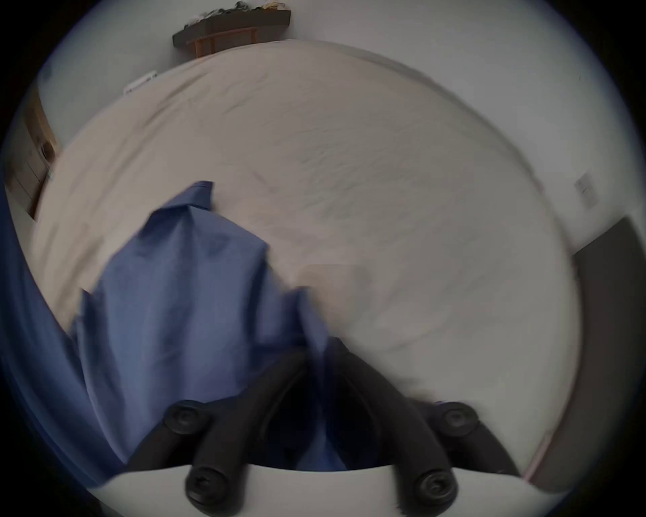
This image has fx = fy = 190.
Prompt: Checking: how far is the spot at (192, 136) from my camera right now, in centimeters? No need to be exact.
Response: 16 centimeters, roughly.

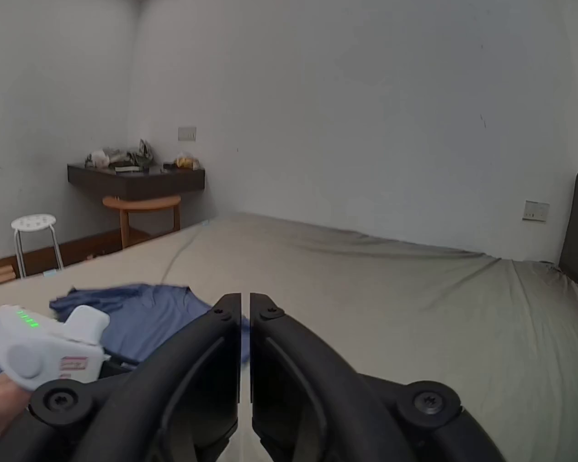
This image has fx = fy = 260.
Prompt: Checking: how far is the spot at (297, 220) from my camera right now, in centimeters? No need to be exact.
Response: 148 centimeters, roughly.

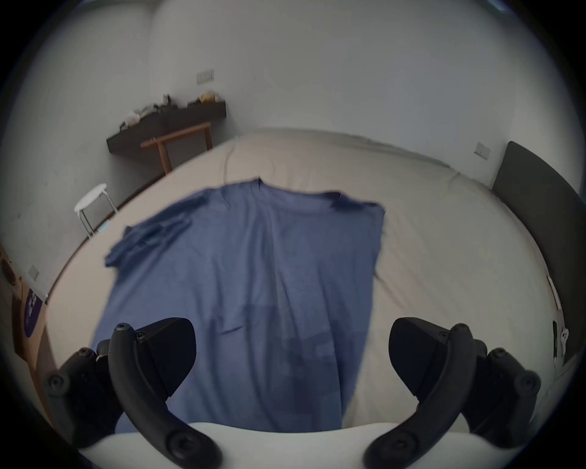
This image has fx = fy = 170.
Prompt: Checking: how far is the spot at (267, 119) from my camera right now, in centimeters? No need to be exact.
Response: 106 centimeters, roughly.

